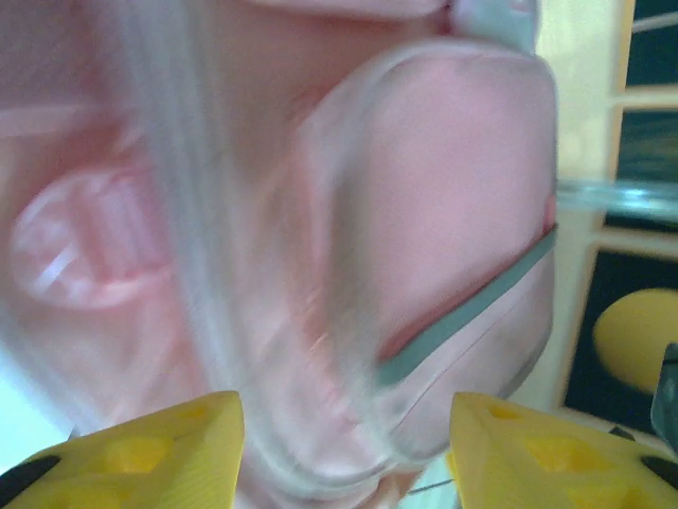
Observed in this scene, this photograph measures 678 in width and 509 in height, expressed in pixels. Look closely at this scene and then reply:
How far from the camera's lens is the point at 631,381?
698 millimetres

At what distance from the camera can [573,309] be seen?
0.78 meters

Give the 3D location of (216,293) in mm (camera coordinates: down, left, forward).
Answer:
(12, 40, 140)

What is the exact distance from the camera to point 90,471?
61mm

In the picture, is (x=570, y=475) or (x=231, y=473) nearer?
(x=570, y=475)

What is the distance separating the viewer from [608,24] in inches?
20.09

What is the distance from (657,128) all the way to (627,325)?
330mm

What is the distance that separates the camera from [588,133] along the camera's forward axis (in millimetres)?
697

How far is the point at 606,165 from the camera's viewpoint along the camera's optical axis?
0.76 m

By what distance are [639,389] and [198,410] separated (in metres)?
0.83

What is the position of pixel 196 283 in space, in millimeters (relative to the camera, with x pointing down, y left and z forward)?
(9, 46, 137)

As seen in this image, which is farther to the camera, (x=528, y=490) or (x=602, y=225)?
(x=602, y=225)

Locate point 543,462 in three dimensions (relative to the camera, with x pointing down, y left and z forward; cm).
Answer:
(3.5, -3.5, 7.1)

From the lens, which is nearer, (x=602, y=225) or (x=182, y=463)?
(x=182, y=463)

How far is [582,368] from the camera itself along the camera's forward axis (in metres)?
0.73

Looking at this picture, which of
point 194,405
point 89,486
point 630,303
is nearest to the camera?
point 89,486

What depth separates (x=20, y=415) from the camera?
0.14m

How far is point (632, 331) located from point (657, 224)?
0.683 ft

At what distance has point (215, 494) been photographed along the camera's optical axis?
76 mm

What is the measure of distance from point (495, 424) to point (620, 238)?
87.4cm

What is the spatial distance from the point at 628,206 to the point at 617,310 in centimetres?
20.0

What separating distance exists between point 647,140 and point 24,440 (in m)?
0.84

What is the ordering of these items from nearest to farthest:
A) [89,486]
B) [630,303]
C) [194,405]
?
1. [89,486]
2. [194,405]
3. [630,303]
